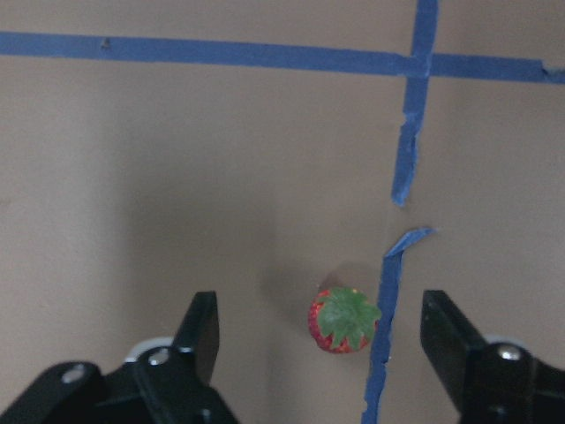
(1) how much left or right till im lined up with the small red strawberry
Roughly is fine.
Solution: 11mm to the right, approximately.
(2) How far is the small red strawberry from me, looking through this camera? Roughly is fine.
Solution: The camera is 177mm from the small red strawberry.
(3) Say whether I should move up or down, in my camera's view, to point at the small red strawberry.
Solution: The gripper should go down.
